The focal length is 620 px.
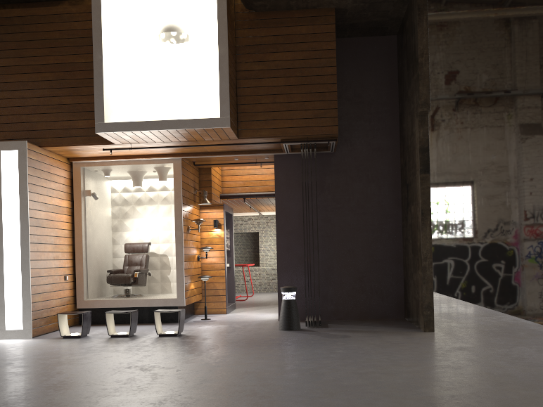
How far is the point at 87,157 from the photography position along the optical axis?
1136 centimetres

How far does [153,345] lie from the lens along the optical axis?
839cm

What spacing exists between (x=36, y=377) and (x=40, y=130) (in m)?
5.27

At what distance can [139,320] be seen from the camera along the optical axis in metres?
11.4

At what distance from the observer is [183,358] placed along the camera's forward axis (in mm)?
7225

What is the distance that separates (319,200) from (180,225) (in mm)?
2562

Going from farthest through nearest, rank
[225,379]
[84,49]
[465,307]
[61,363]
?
[465,307], [84,49], [61,363], [225,379]

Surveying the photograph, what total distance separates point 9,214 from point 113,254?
138 inches

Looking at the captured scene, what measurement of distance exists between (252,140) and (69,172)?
360 centimetres

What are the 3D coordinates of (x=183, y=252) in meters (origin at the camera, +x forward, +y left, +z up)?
(11.25, 1.60, -0.89)

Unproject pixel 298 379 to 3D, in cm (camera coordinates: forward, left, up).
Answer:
(578, -26, -166)

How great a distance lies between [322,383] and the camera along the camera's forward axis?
5.55 metres

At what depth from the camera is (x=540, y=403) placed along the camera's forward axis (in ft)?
15.1

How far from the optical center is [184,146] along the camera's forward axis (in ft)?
33.5

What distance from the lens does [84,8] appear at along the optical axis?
10.4 metres

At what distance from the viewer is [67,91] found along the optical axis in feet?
33.9

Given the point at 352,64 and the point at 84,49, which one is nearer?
the point at 84,49

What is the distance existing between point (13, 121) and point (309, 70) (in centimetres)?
489

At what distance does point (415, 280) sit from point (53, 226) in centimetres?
609

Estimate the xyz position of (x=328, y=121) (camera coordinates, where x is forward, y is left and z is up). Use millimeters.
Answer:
(9985, -906, 1291)

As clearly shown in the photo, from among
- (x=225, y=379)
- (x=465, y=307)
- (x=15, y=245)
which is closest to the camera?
(x=225, y=379)

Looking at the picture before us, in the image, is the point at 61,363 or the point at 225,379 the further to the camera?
the point at 61,363
